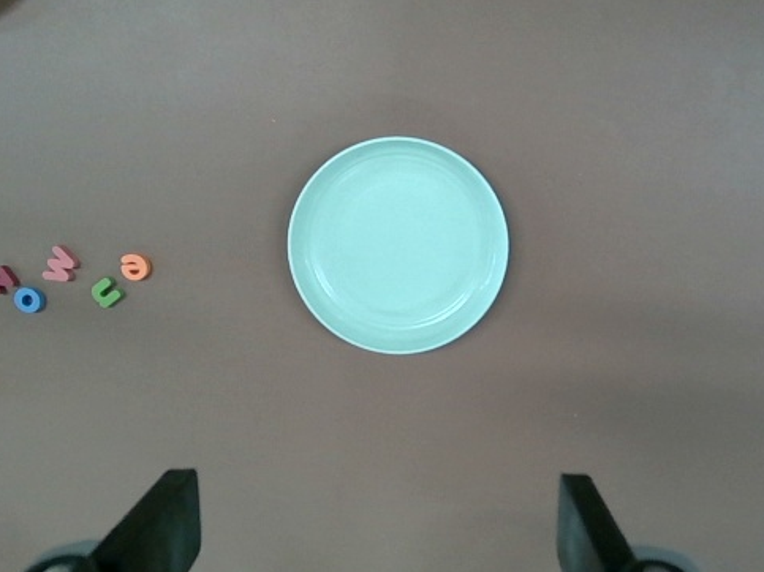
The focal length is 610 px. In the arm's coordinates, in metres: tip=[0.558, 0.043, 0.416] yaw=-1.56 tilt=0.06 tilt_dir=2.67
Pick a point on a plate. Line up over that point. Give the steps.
Plate: at (397, 234)
Going straight down, the gripper lands at: (421, 252)
Error right in the image: about -0.022 m
Error up in the image: about 0.017 m
Image right, in the arm's axes = (cos(yaw), sin(yaw)) = (cos(-1.56), sin(-1.56)) = (0.011, -1.000)
Image up, in the arm's axes = (-sin(yaw), cos(yaw)) = (1.000, 0.011)
Move = error right * image right + error up * image up = -0.022 * (0.011, -1.000) + 0.017 * (1.000, 0.011) = (0.017, 0.022) m
Target = tip + move = (0.558, 0.043) + (0.017, 0.022) = (0.575, 0.065) m
Length of the move = sqrt(0.017^2 + 0.022^2) = 0.028 m
Lined up already (within 0.02 m)? 0.028 >= 0.02, so no
